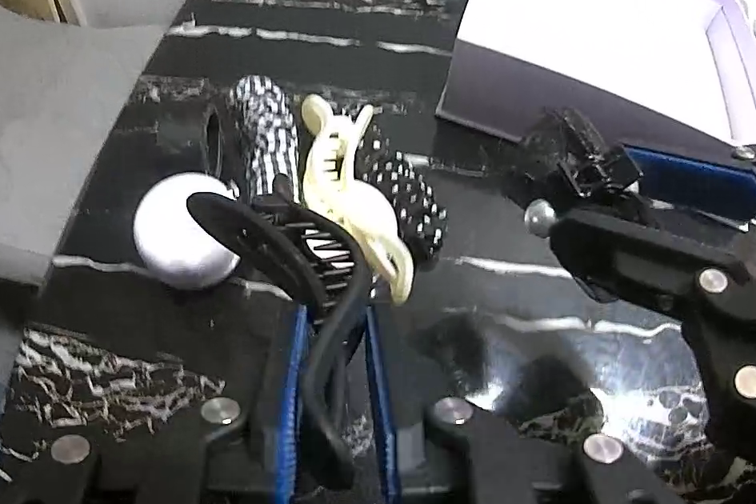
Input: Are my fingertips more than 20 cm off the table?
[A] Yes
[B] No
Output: B
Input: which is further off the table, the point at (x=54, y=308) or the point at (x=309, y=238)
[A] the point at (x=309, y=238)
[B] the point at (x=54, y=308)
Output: A
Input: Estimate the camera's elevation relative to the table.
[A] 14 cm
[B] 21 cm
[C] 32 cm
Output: B
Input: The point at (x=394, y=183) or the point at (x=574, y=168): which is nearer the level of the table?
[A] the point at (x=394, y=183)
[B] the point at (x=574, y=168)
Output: A
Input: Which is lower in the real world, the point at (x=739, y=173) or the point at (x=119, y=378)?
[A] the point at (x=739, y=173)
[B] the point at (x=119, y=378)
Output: B
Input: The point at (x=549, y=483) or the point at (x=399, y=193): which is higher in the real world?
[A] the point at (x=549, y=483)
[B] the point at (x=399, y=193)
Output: A
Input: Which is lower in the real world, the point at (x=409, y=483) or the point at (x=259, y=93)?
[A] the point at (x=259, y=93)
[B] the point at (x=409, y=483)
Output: A
